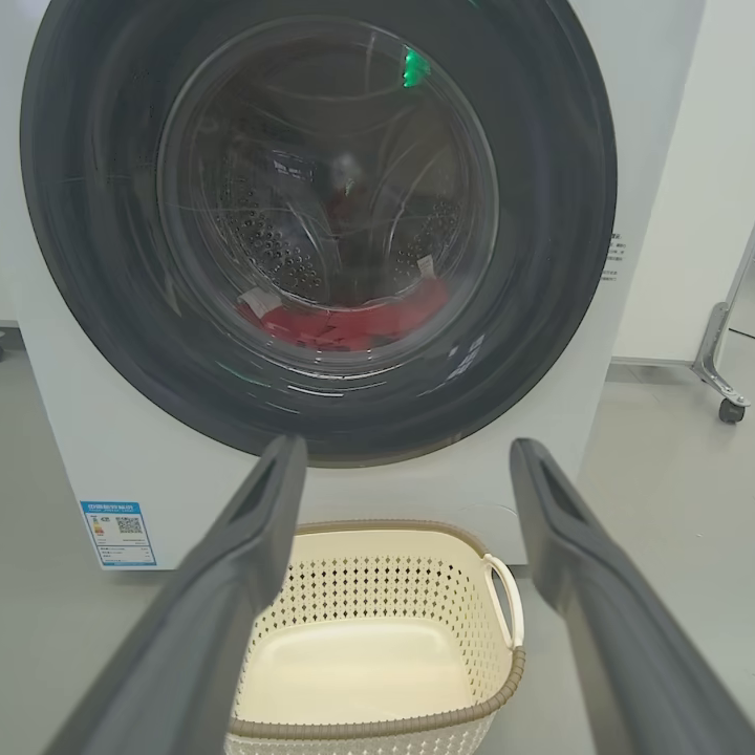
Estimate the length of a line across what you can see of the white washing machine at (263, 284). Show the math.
Actual size ≈ 55.3 cm
Edge pixels: (12, 284), (628, 284)
Size in pixels = 628 - 12 = 616 px
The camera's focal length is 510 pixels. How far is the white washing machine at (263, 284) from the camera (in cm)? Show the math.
Distance = focal length * actual size / size in pixels = 510 * 55.3 / 616 = 45.8 cm
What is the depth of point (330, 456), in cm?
50.0
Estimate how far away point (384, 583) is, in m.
0.587
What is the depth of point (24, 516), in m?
0.706
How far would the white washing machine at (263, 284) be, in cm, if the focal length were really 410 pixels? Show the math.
Distance = focal length * actual size / size in pixels = 410 * 55.3 / 616 = 36.8 cm
